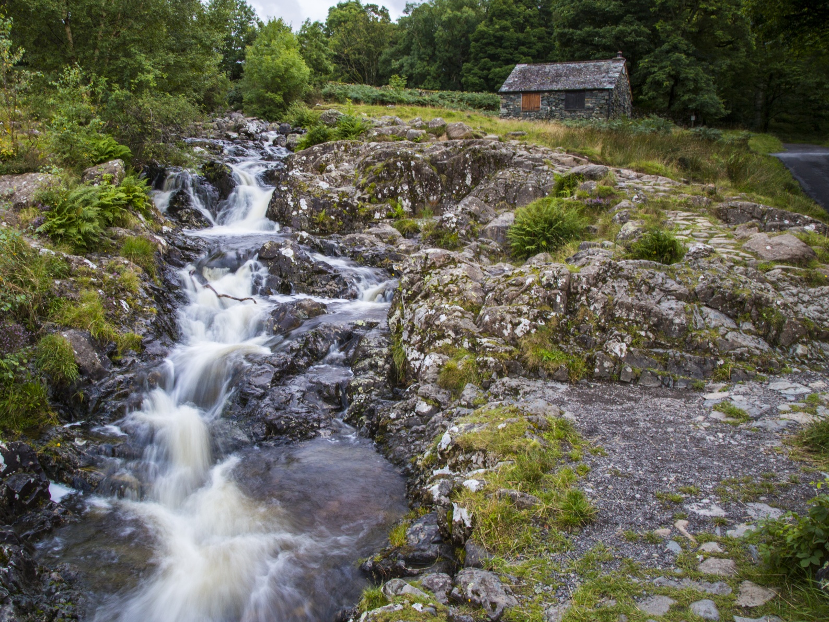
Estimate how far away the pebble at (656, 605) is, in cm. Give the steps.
Edges: (636, 605), (676, 602)
True size ~ 28.5 cm
Size in the image = sqrt((676 - 636)**2 + (605 - 602)**2) = 40 px
Focal length ~ 490 px
Distance from the camera = focal length * true size / size in the image = 490 * 28.5 / 40 = 349.1 cm
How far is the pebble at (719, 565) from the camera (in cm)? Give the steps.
Edges: (698, 564), (736, 569)
True size ~ 28.7 cm
Size in the image = sqrt((736 - 698)**2 + (569 - 564)**2) = 38 px
Distance from the camera = focal length * true size / size in the image = 490 * 28.7 / 38 = 370.1 cm
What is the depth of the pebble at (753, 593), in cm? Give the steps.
Edges: (738, 594), (776, 594)
True size ~ 25.7 cm
Size in the image = 776 - 738 = 38 px
Distance from the camera = focal length * true size / size in the image = 490 * 25.7 / 38 = 331.4 cm
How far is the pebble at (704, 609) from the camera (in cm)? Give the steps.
Edges: (691, 603), (719, 618)
True size ~ 22.1 cm
Size in the image = sqrt((719 - 691)**2 + (618 - 603)**2) = 32 px
Distance from the camera = focal length * true size / size in the image = 490 * 22.1 / 32 = 338.4 cm
